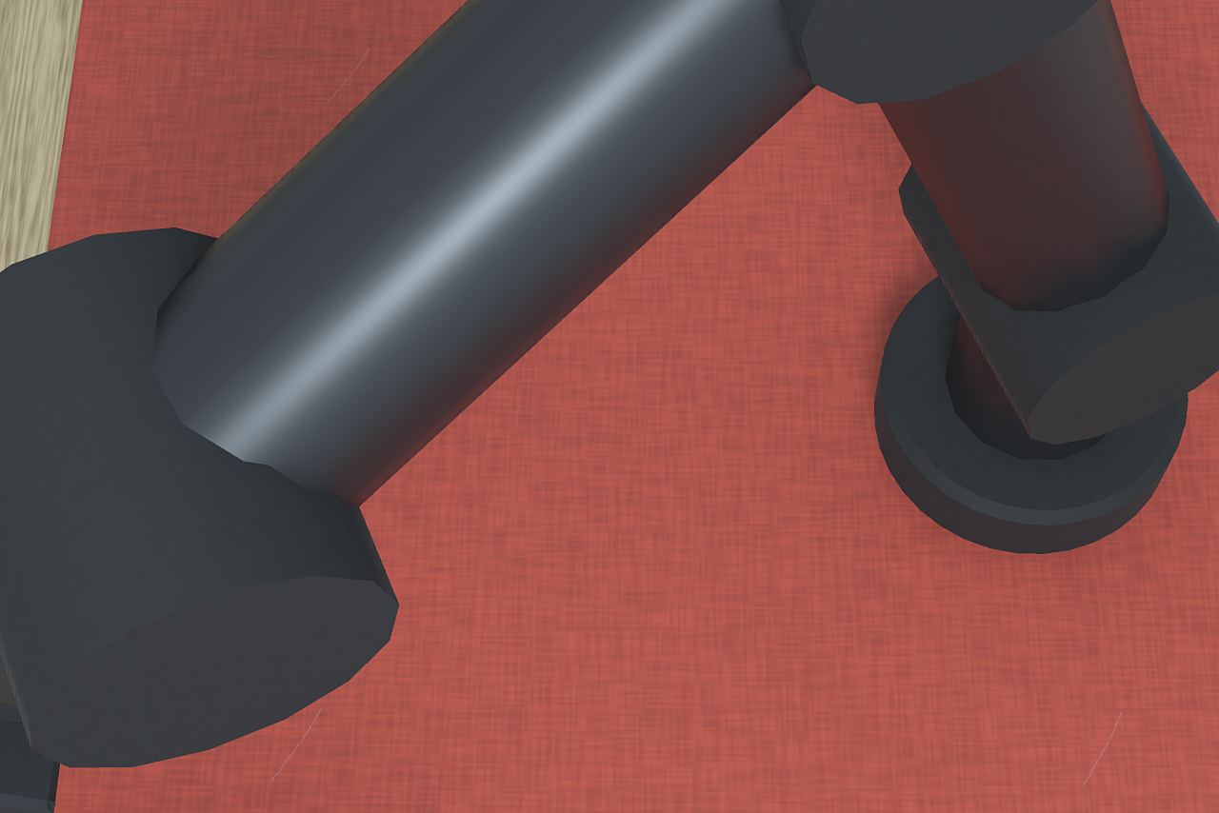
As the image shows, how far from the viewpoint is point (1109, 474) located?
2.572 ft

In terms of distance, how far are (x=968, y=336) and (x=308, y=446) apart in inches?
13.41

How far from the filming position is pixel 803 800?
0.770 meters

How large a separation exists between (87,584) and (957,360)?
0.399 m

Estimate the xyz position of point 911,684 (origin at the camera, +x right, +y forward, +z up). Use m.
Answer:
(0.108, 0.788, -0.099)

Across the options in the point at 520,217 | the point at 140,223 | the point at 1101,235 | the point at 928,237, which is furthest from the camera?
the point at 140,223

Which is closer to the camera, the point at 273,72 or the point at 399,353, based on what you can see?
the point at 399,353

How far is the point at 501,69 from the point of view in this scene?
1.502 ft

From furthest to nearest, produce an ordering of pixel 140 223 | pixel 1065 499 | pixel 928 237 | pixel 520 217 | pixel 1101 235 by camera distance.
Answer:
pixel 140 223
pixel 1065 499
pixel 928 237
pixel 1101 235
pixel 520 217

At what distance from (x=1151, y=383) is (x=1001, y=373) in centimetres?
5.1

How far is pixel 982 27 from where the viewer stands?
0.474m

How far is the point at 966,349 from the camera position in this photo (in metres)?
0.761

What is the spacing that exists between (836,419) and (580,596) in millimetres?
119

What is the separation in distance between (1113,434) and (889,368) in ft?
0.272

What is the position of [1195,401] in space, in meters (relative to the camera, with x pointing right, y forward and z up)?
(0.221, 0.835, 0.002)

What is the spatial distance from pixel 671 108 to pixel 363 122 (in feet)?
0.221

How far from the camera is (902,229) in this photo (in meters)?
0.870

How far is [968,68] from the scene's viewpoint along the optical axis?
0.487 meters

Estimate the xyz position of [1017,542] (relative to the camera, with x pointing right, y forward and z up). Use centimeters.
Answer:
(14.7, 79.6, -4.9)

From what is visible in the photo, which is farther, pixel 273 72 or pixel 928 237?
pixel 273 72

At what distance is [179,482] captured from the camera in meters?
0.461

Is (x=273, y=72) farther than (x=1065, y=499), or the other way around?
(x=273, y=72)

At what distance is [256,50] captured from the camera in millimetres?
913
